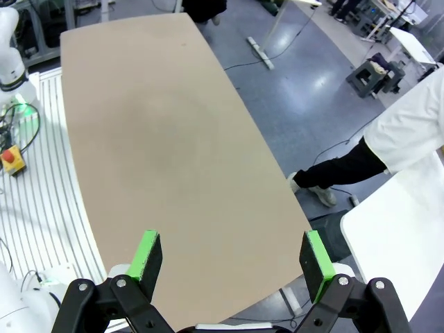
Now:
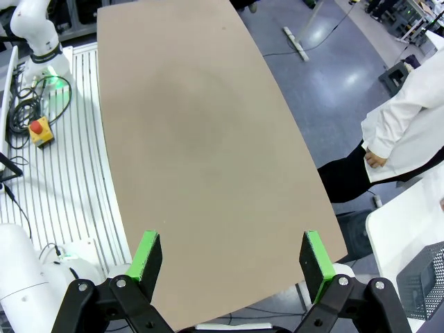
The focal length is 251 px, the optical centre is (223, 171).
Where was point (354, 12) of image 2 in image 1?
[317, 16]
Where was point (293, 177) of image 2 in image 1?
[261, 186]
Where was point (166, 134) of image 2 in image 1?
[133, 155]
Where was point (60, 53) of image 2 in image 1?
[26, 80]
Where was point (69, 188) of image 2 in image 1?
[44, 215]
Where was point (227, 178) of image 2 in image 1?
[195, 194]
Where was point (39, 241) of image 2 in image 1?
[21, 269]
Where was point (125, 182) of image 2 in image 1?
[96, 205]
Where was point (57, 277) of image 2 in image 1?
[38, 303]
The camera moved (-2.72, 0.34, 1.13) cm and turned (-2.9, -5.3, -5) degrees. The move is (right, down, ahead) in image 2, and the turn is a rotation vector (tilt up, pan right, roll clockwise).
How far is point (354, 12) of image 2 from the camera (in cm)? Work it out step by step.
In image 1: (317, 16)
Lens distortion: too large to triangulate
Estimated depth ≈ 316.6 cm
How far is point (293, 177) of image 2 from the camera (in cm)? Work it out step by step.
In image 1: (261, 186)
Lens distortion: small
With the camera's turn undone = (261, 186) rotated by (2.9, 5.3, 5) degrees = (284, 178)
Parallax in x = 284 - 293 = -9 px, too small to triangulate
Estimated depth ≈ 74.1 cm
